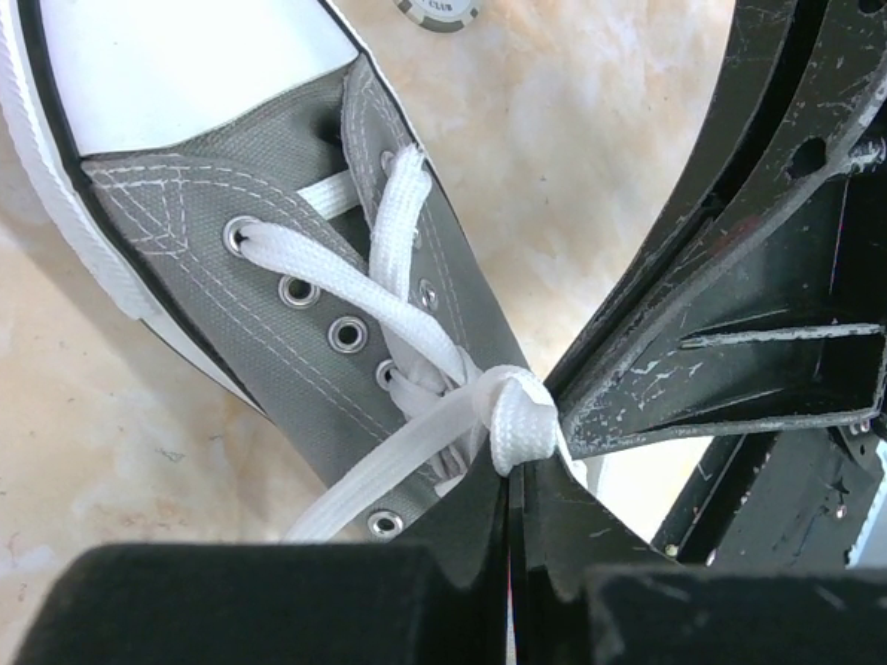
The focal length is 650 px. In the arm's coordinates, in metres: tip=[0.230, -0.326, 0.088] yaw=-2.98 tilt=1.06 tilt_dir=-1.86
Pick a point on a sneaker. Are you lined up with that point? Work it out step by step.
Sneaker: pixel (215, 137)
Going straight down, the gripper lands at: (381, 422)
Error right in the image ~ -0.061 m
Error up in the image ~ 0.065 m
Image right, in the arm's axes = (cos(yaw), sin(yaw)) = (cos(-2.98), sin(-2.98)) = (-0.987, -0.161)
Image up, in the arm's axes = (-sin(yaw), cos(yaw)) = (0.161, -0.987)
Move = error right * image right + error up * image up = -0.061 * (-0.987, -0.161) + 0.065 * (0.161, -0.987) = (0.071, -0.054) m
Goal = tip + move = (0.230, -0.326) + (0.071, -0.054) = (0.301, -0.380) m
Distance to move = sqrt(0.071**2 + (-0.054)**2) = 0.089 m
Lined up (within 0.02 m)? 0.089 >= 0.02, so no
